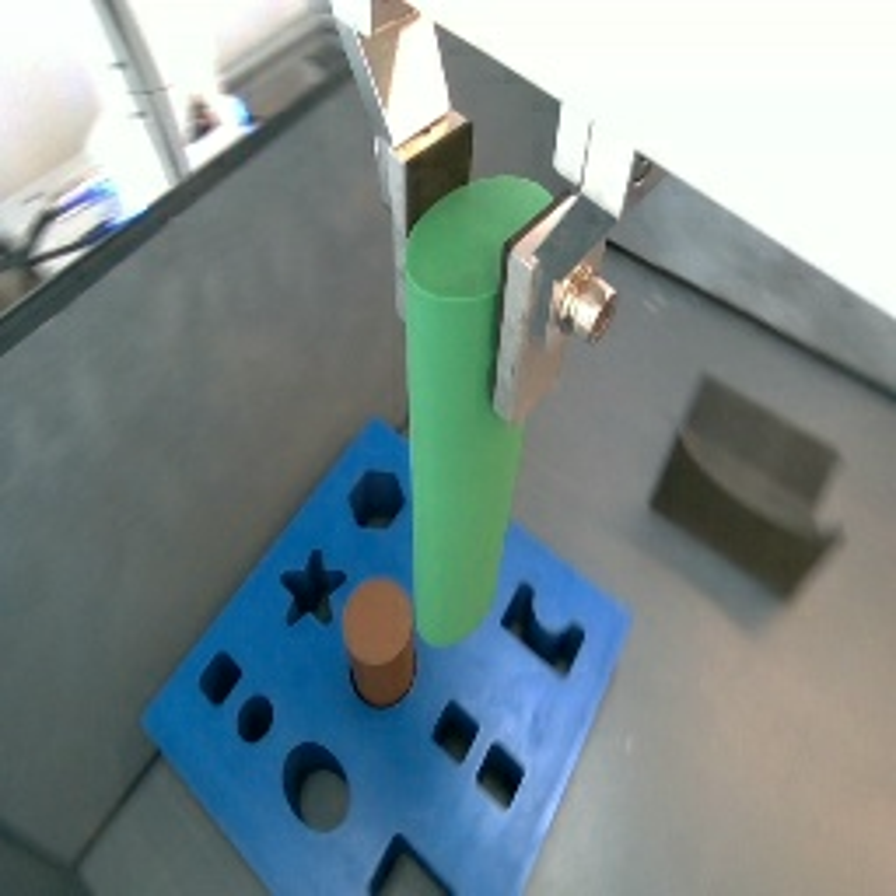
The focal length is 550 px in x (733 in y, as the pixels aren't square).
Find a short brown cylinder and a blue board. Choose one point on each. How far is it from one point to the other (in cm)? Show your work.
Short brown cylinder: at (379, 621), depth ≈ 31.5 cm
Blue board: at (460, 785), depth ≈ 32.1 cm
Offset in the image plane ≈ 8.8 cm
Depth offset = 32.1 - 31.5 = 0.6 cm
Straight-line distance = √(offset in the image plane² + depth offset²) = √(8.8² + 0.6²) = 8.8 cm
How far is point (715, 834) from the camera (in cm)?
35.2
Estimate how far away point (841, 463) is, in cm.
49.0
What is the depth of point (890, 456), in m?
0.493
